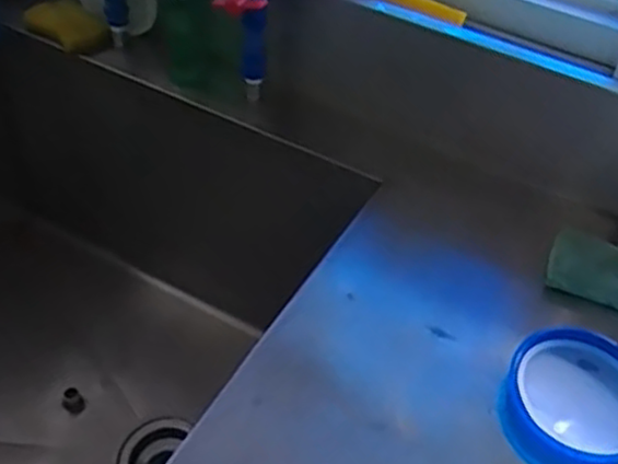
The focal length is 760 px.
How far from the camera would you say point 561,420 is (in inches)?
24.85

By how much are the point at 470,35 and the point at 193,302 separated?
781 millimetres

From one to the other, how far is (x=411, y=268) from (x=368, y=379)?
12.8cm

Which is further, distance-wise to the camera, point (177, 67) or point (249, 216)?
point (249, 216)

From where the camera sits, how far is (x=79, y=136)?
3.636 feet

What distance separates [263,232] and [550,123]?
0.683 m

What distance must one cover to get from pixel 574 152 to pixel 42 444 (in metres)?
0.800

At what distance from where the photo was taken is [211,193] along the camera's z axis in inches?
50.92

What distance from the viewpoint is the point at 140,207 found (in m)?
1.272

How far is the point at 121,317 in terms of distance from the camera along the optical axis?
4.364 feet

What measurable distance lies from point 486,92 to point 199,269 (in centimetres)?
72.8

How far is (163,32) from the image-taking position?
3.093ft

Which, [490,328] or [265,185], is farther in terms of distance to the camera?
[265,185]

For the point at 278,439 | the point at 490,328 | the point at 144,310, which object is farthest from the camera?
the point at 144,310

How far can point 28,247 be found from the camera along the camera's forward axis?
122.7cm

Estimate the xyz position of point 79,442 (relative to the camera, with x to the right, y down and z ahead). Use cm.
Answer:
(-31.7, 29.0, 110.5)

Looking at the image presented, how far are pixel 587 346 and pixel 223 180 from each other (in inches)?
29.46

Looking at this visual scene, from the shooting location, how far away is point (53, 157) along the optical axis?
3.699 ft

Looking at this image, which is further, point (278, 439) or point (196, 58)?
point (196, 58)

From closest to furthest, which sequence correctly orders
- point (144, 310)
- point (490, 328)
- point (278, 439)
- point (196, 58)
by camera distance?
point (278, 439), point (490, 328), point (196, 58), point (144, 310)

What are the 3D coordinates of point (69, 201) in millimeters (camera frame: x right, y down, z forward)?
(-373, -49, 1214)

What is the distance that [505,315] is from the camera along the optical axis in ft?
2.364

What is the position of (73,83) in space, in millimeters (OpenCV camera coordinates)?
(-306, -194, 999)
